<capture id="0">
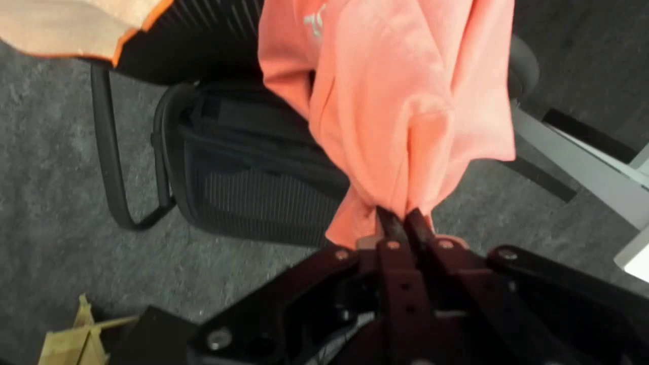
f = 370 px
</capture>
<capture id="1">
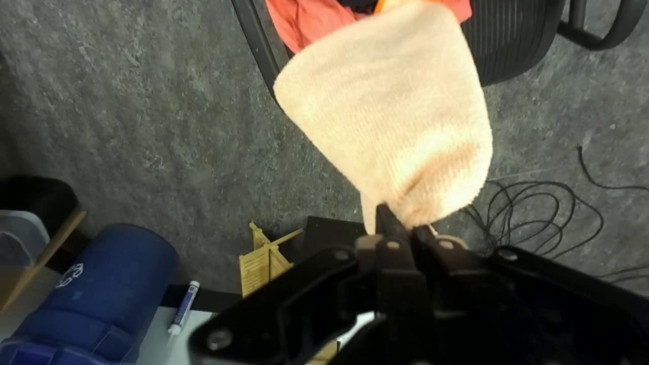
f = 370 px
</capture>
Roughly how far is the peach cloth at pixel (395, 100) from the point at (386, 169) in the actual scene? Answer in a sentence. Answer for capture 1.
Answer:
I get 1.2 inches.
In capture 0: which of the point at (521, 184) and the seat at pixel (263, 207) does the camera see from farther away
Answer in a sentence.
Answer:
The farther one is the point at (521, 184).
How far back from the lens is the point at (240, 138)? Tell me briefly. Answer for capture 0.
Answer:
Roughly 15.7 inches from the viewpoint.
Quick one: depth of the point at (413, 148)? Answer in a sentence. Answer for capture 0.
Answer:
The camera is 5.9 inches from the point at (413, 148).
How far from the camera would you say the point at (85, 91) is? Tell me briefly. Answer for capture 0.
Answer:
51.7 inches.
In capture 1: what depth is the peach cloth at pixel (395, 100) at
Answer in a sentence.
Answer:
That's 6.3 inches.
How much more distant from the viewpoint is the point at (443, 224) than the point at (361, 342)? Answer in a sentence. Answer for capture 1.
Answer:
Depth difference is 66.7 inches.
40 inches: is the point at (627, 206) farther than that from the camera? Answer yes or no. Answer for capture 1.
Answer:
yes
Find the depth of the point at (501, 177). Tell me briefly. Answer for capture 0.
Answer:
Roughly 51.1 inches from the viewpoint.
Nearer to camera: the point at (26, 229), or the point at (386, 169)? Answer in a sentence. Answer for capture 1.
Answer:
The point at (386, 169) is closer to the camera.
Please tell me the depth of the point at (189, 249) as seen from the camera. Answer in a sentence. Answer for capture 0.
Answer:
That's 62.4 inches.
